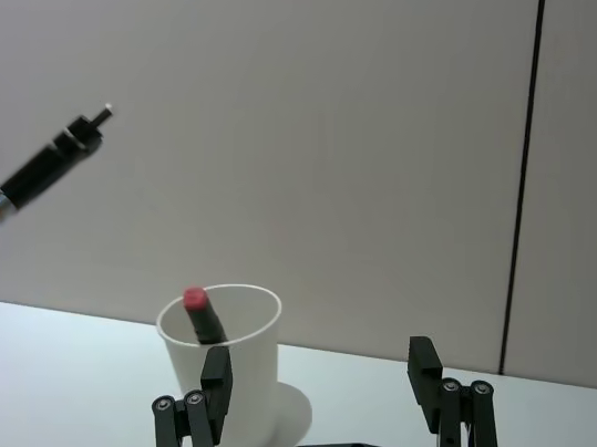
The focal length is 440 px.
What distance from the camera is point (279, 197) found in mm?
424

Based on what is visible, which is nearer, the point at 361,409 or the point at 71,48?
the point at 361,409

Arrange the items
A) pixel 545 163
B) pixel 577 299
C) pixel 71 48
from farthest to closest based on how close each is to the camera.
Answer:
pixel 71 48 > pixel 577 299 > pixel 545 163

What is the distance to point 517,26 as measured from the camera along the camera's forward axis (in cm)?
30.6

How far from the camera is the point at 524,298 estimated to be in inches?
15.18

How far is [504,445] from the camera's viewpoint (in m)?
0.331

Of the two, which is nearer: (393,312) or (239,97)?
(239,97)

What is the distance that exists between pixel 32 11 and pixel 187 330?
34.6 centimetres

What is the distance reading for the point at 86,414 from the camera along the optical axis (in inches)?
15.46

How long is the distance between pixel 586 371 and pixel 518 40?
11.86 inches

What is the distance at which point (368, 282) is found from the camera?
0.431 meters

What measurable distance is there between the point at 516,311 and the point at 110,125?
438mm

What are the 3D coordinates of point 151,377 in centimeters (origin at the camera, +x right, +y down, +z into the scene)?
(-14.5, 15.3, 43.2)

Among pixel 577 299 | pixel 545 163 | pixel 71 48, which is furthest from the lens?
pixel 71 48

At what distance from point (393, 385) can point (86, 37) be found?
0.445 meters

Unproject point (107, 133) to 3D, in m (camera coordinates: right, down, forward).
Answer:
(-0.198, -0.094, 0.458)

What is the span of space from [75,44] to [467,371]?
0.504 meters

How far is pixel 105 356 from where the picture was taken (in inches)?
18.48

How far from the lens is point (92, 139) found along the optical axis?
0.595ft

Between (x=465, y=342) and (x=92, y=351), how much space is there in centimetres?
39.5

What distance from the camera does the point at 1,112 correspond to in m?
0.486

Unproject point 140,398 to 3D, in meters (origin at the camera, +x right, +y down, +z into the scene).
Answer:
(-0.147, 0.163, 0.405)

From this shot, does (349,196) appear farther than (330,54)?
Yes
